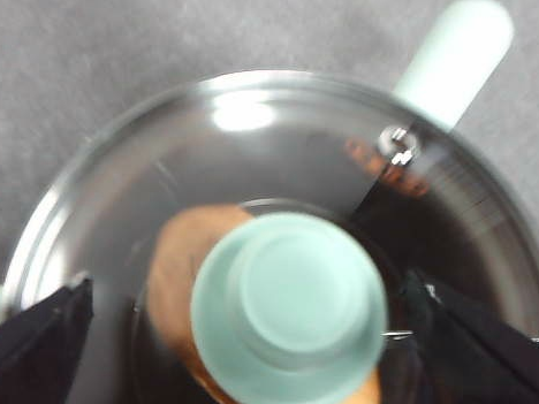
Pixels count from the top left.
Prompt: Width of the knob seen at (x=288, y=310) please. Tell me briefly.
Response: Something like 1.9 inches.

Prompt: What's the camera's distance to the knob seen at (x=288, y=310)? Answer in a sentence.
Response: The knob seen at (x=288, y=310) sits about 4.4 inches away.

